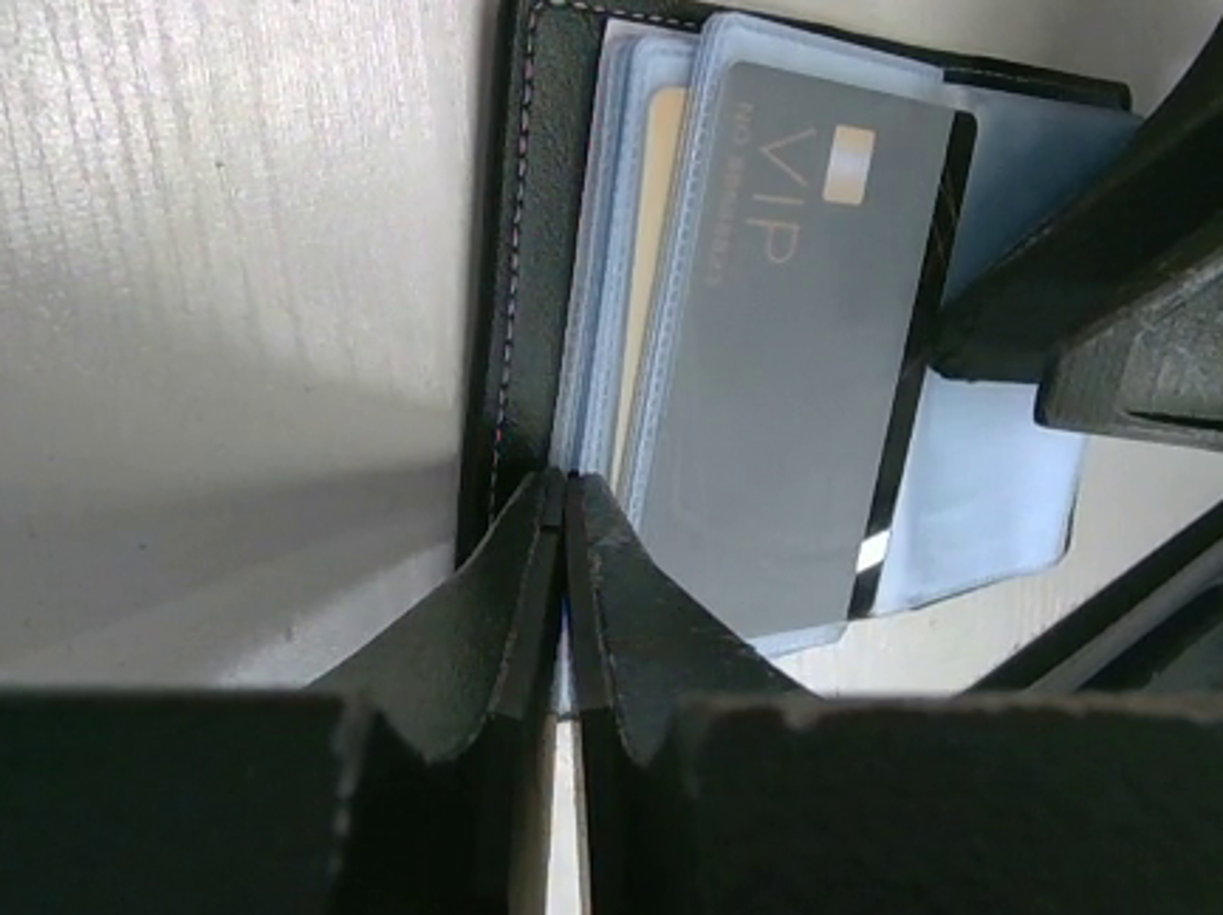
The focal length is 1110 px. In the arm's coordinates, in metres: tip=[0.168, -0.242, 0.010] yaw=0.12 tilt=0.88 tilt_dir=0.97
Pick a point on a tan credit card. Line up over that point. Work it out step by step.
Tan credit card: at (667, 103)
Where the gripper would land: (535, 485)
Error right in the image ≈ 0.014 m
Error up in the image ≈ 0.052 m
Image right, in the arm's axes = (cos(yaw), sin(yaw)) = (cos(0.12), sin(0.12)) = (0.993, 0.120)
Image up, in the arm's axes = (-sin(yaw), cos(yaw)) = (-0.120, 0.993)
Move = error right × image right + error up × image up = 0.014 × (0.993, 0.120) + 0.052 × (-0.120, 0.993) = (0.008, 0.053) m
New position = tip + move = (0.168, -0.242) + (0.008, 0.053) = (0.176, -0.189) m
Distance to move = √(0.008² + 0.053²) = 0.054 m
Lined up before moving (within 0.02 m)? 0.054 ≥ 0.02, so no
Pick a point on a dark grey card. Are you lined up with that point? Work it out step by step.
Dark grey card: at (826, 224)
Where the gripper would land: (535, 485)
Error right in the image ≈ 0.044 m
Error up in the image ≈ 0.034 m
Image right, in the arm's axes = (cos(yaw), sin(yaw)) = (cos(0.12), sin(0.12)) = (0.993, 0.120)
Image up, in the arm's axes = (-sin(yaw), cos(yaw)) = (-0.120, 0.993)
Move = error right × image right + error up × image up = 0.044 × (0.993, 0.120) + 0.034 × (-0.120, 0.993) = (0.040, 0.039) m
New position = tip + move = (0.168, -0.242) + (0.040, 0.039) = (0.208, -0.203) m
Distance to move = √(0.040² + 0.039²) = 0.056 m
Lined up (within 0.02 m)? 0.056 ≥ 0.02, so no
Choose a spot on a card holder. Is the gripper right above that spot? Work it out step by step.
Card holder: at (555, 18)
Where the gripper would land: (535, 485)
Error right in the image ≈ 0.000 m
Error up in the image ≈ 0.061 m
Image right, in the arm's axes = (cos(yaw), sin(yaw)) = (cos(0.12), sin(0.12)) = (0.993, 0.120)
Image up, in the arm's axes = (-sin(yaw), cos(yaw)) = (-0.120, 0.993)
Move = error right × image right + error up × image up = 0.000 × (0.993, 0.120) + 0.061 × (-0.120, 0.993) = (-0.007, 0.061) m
New position = tip + move = (0.168, -0.242) + (-0.007, 0.061) = (0.161, -0.181) m
Distance to move = √((-0.007)² + 0.061²) = 0.061 m
Lined up (within 0.02 m)? 0.061 ≥ 0.02, so no
